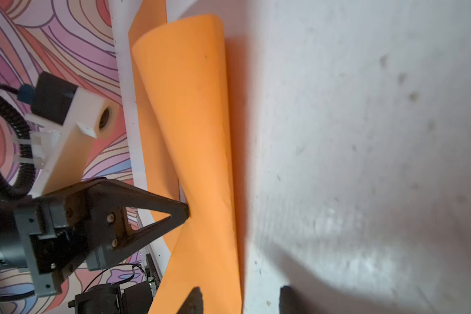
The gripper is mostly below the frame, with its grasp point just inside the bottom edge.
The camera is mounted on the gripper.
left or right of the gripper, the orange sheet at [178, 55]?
left
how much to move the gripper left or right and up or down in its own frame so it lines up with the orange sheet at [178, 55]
31 millimeters to the left, 94 millimeters up
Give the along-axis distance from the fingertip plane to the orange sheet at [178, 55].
~43 millimeters
